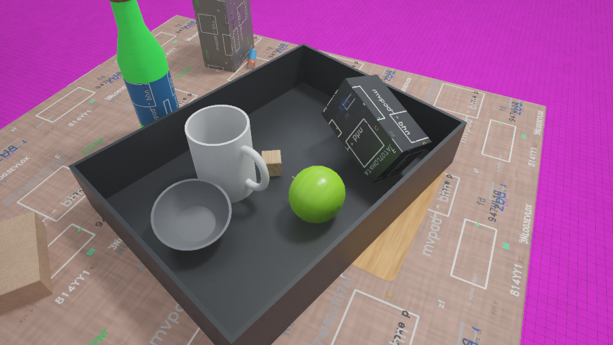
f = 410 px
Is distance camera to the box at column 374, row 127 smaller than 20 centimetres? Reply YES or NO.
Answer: NO
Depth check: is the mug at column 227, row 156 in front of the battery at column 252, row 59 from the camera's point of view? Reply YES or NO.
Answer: YES
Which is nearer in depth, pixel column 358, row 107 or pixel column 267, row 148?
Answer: pixel column 358, row 107
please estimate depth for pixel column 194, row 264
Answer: roughly 47.2 centimetres
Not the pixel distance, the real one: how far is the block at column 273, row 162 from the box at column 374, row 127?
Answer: roughly 14.3 centimetres
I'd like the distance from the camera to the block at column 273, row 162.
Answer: roughly 55.1 centimetres
